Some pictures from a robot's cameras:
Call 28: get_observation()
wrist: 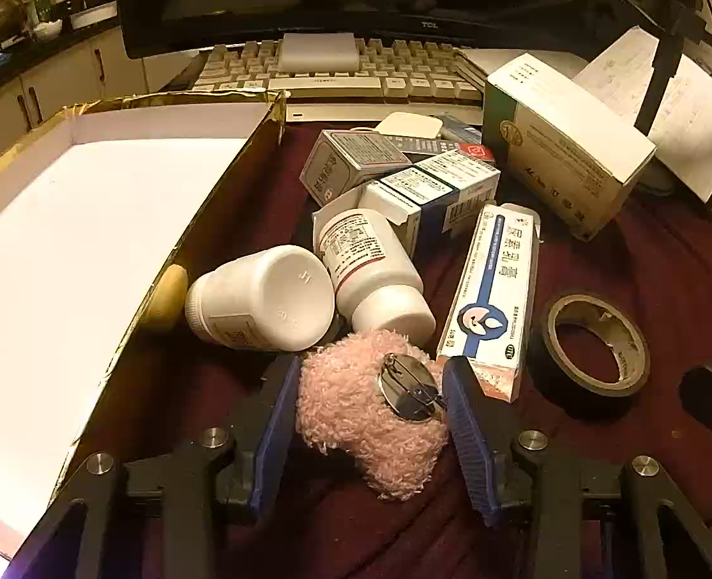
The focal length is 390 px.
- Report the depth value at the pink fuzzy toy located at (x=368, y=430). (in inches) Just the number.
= 4.5
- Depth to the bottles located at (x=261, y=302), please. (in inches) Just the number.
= 4.6
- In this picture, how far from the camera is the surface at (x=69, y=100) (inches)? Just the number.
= 35.6
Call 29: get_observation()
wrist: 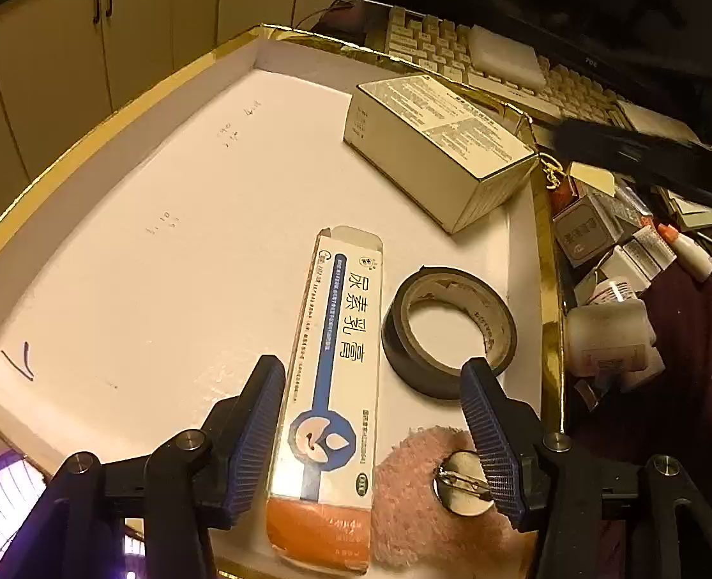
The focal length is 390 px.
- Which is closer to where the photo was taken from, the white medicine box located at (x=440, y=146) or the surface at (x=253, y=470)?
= surface at (x=253, y=470)
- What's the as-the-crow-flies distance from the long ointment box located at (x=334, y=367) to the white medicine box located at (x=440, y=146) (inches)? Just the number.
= 4.8
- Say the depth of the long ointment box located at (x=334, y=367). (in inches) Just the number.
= 5.1
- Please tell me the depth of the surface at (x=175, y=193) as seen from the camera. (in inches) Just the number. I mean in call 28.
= 8.9
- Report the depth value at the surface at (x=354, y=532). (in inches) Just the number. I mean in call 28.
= 4.2
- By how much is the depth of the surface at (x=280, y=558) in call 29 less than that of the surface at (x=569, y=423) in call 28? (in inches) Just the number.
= 1.1
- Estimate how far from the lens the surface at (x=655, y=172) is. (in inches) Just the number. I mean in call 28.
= 10.5
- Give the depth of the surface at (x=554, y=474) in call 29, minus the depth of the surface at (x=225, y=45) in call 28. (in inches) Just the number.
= -11.4
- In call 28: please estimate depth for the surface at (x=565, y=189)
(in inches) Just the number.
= 8.1
